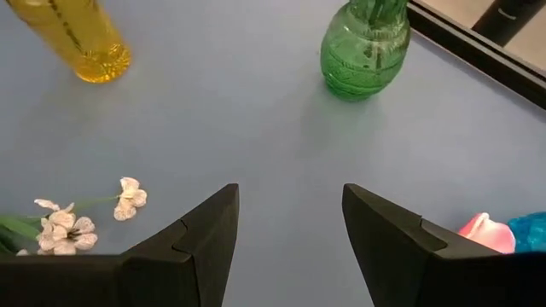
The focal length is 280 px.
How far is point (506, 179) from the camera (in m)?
0.244
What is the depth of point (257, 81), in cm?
29.4
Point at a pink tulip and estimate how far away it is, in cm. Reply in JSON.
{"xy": [486, 231], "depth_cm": 20.1}
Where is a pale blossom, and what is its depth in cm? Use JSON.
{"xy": [133, 195], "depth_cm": 23.6}
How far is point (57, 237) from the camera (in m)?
0.203
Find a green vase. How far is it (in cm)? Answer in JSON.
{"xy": [367, 37], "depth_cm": 21.4}
